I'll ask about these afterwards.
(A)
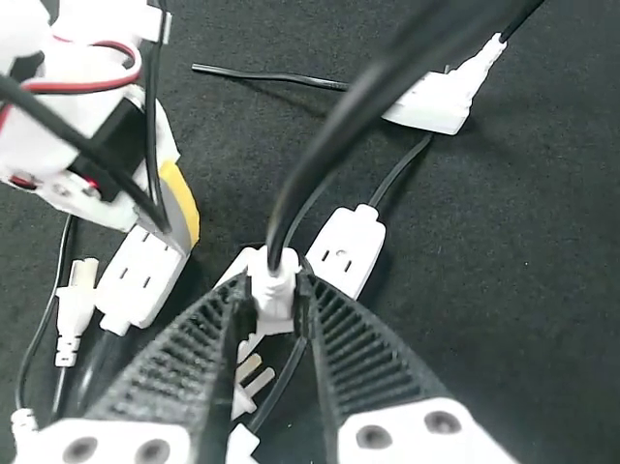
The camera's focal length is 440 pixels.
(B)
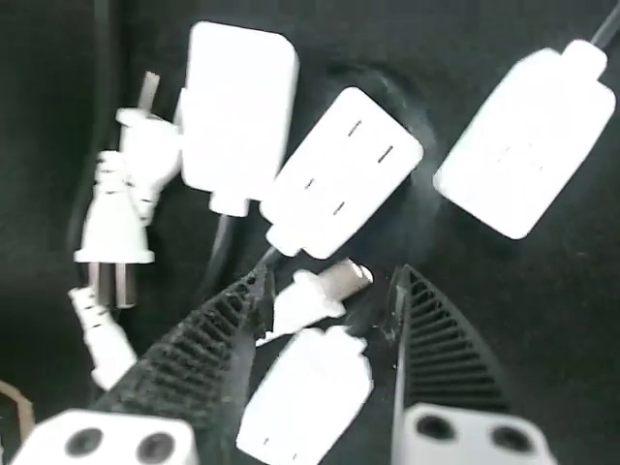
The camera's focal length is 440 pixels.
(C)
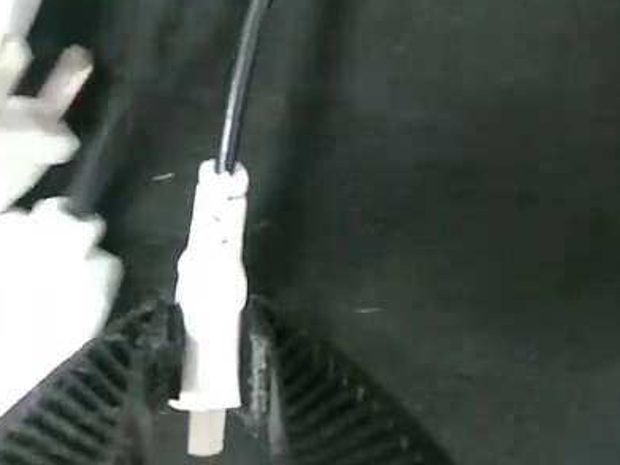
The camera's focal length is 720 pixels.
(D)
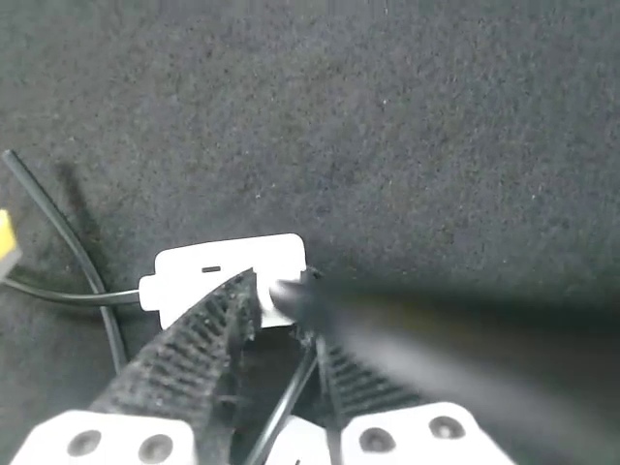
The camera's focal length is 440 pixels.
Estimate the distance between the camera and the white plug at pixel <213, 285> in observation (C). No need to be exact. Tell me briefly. About 5 inches from the camera.
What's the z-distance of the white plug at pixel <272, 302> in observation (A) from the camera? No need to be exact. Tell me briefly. Close to 5 inches.
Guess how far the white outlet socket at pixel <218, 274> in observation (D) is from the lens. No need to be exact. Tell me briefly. Close to 5 inches.
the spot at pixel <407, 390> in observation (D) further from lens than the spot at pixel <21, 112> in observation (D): no
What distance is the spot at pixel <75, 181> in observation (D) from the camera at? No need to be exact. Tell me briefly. Depth: 7 inches.
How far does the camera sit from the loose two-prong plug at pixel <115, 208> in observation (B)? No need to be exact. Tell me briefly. Roughly 6 inches from the viewpoint.
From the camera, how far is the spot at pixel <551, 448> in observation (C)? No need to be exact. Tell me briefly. About 7 inches from the camera.
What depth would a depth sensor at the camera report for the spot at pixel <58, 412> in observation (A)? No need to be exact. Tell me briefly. Looks like 8 inches.
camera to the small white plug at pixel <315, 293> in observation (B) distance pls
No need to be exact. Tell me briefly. Estimated at 6 inches.
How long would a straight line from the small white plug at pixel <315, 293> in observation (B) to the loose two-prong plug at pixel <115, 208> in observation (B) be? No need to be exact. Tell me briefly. Somewhere around 3 inches.
